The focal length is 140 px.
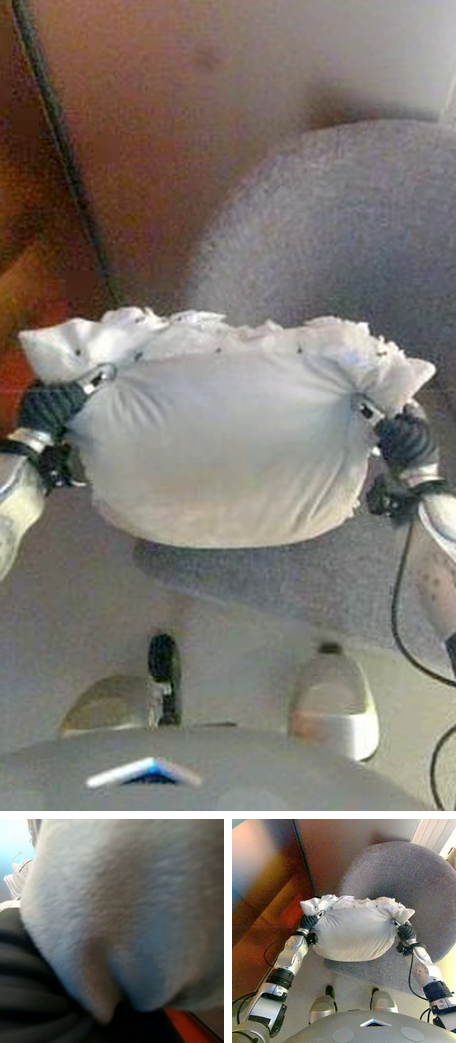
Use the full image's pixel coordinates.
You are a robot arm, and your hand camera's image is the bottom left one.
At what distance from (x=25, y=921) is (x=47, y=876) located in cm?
2.0

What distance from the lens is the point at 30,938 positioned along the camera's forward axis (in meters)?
0.053

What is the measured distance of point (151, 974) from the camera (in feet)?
0.199

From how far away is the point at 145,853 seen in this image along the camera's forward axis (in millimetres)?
49

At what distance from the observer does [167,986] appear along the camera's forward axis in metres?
0.062

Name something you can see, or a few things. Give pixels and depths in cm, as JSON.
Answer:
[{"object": "fabric", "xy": [137, 912], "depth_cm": 5.4}]

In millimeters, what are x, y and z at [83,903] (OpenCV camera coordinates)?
(-10, -10, 50)

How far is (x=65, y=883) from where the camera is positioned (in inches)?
1.96

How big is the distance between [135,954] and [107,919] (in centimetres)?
1.8

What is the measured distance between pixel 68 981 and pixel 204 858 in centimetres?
6.1

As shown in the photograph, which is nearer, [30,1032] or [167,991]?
[30,1032]

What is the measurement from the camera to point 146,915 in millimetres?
54

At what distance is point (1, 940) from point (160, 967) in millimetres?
59

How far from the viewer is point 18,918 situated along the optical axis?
5.5 cm

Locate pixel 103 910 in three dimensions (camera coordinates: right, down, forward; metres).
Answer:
(-0.003, -0.008, 0.052)

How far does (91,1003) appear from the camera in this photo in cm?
5.8
